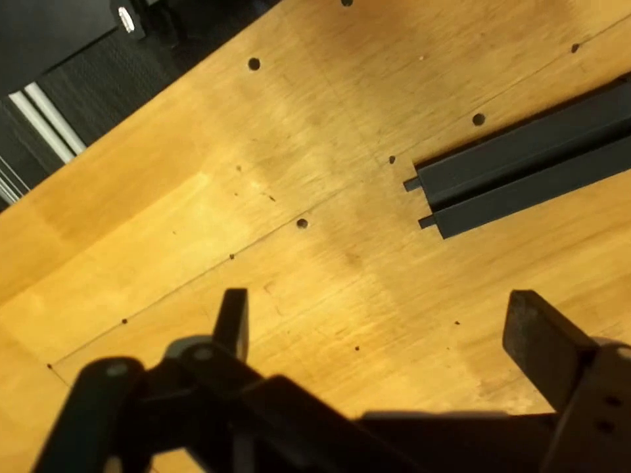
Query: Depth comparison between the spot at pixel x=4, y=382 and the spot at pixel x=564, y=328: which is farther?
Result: the spot at pixel x=4, y=382
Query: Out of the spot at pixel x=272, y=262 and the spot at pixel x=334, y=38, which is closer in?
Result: the spot at pixel x=334, y=38
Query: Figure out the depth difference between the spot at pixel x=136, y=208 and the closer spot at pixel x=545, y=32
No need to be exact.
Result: 6 centimeters
